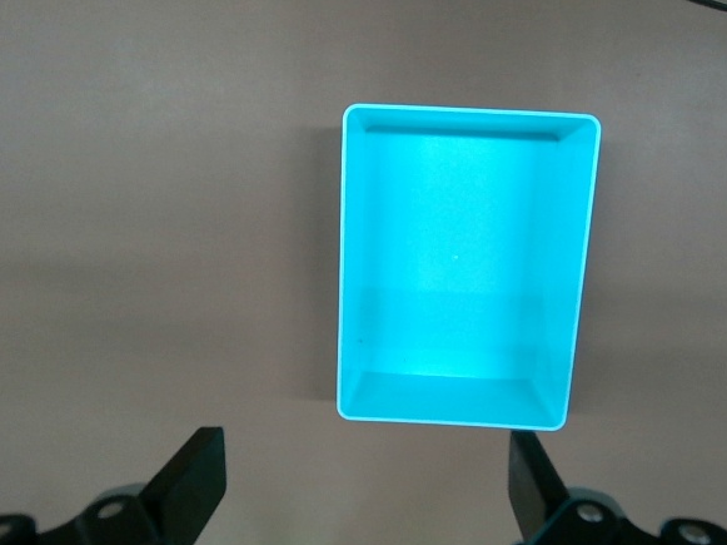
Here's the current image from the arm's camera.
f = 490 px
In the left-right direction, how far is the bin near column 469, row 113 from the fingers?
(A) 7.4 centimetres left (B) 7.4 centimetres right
B
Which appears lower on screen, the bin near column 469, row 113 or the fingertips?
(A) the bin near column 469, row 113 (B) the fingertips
B
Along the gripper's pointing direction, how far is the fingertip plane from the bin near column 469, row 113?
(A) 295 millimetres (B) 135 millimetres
A
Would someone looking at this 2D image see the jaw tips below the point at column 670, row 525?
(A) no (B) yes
A
